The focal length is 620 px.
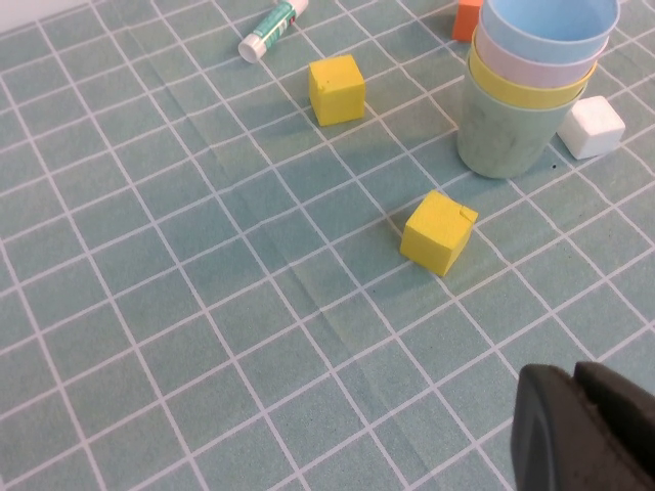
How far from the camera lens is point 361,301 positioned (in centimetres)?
40.9

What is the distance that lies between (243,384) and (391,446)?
0.312 feet

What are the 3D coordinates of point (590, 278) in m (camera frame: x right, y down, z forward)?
(0.174, 0.017, 0.420)

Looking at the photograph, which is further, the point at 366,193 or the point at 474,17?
the point at 474,17

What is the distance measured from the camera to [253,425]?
36.5 cm

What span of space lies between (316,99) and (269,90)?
0.055m

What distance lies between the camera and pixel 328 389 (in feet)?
1.235

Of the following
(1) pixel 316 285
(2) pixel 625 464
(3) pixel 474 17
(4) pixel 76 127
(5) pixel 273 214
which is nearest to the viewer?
(2) pixel 625 464

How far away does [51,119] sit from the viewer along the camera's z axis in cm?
48.7

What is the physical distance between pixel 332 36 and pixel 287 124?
0.108m

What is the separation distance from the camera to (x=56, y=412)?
36.8 centimetres

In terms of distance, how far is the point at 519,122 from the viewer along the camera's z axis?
0.392 metres

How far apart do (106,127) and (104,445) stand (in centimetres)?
24.6

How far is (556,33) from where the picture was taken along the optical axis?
39.0 cm

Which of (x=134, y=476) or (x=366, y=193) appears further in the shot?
(x=366, y=193)

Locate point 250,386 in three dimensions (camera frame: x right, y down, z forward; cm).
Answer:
(-4.8, 8.1, 37.7)

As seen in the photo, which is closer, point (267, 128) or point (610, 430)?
point (610, 430)

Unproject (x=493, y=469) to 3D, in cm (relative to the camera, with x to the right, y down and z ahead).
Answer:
(9.2, 12.2, 35.3)

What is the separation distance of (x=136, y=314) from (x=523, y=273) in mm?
256

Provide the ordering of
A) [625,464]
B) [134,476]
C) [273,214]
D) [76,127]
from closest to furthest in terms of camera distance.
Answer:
[625,464] → [134,476] → [273,214] → [76,127]

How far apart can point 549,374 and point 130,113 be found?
17.70 inches

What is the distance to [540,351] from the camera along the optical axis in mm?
392

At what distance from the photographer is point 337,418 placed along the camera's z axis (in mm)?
367
